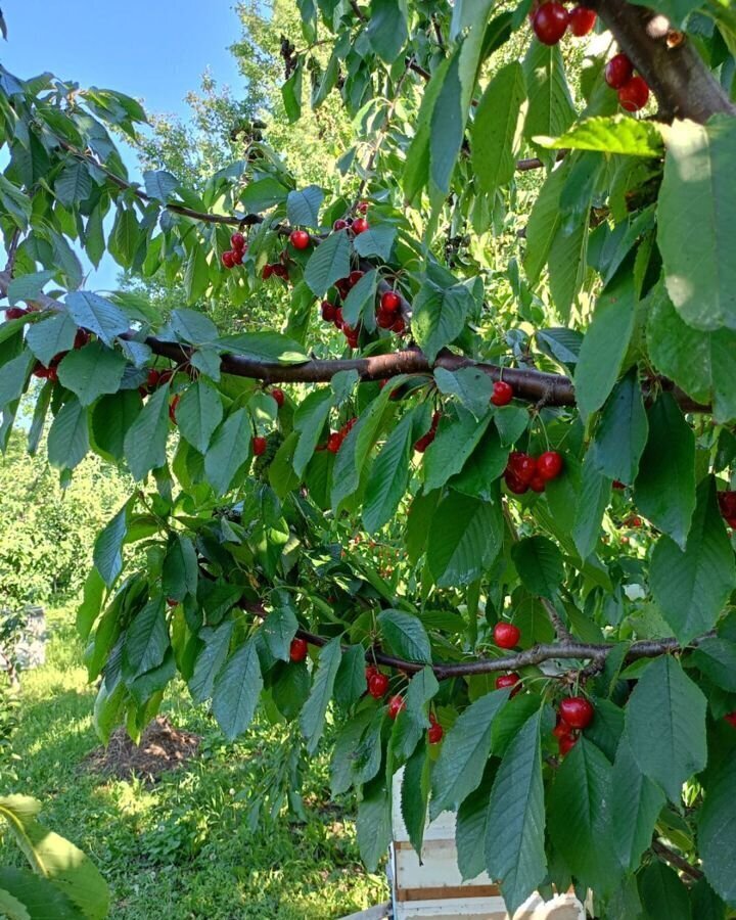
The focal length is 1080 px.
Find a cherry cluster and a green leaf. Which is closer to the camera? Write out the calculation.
Cherry cluster: at (626, 83), depth ~ 65.8 cm
Green leaf: at (518, 819), depth ~ 74.9 cm
Compare the depths: 65.8 < 74.9
Answer: cherry cluster
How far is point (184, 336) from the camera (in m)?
0.896
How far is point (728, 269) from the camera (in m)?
0.518
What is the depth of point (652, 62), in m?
0.601
